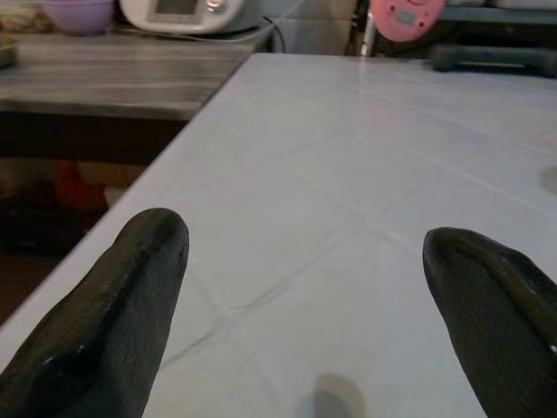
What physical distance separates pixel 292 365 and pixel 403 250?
94mm

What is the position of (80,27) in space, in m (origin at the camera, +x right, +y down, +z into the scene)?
(-0.415, -0.379, 0.776)

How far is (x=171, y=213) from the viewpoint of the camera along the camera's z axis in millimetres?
96

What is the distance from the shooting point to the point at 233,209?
23.0 centimetres

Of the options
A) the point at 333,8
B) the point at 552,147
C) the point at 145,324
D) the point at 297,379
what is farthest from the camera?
the point at 333,8

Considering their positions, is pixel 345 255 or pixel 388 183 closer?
pixel 345 255

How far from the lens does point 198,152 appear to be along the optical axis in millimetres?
302

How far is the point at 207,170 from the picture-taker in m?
0.274

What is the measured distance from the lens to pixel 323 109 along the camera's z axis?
1.314 ft

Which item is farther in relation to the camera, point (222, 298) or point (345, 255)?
point (345, 255)

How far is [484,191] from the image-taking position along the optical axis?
0.838ft

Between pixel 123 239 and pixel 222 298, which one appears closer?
pixel 123 239

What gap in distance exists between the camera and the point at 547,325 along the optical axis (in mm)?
60

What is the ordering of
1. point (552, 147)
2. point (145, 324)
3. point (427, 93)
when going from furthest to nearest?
1. point (427, 93)
2. point (552, 147)
3. point (145, 324)

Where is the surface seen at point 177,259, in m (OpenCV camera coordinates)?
(-0.025, 0.013, 0.093)

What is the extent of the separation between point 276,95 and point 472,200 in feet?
0.885

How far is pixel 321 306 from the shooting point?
165 mm

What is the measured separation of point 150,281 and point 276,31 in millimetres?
962

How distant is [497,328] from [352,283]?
108 millimetres

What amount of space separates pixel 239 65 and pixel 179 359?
53.1cm

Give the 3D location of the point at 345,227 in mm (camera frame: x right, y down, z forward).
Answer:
(39, 11, 216)

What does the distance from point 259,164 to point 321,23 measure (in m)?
0.851

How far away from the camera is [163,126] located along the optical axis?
416 mm
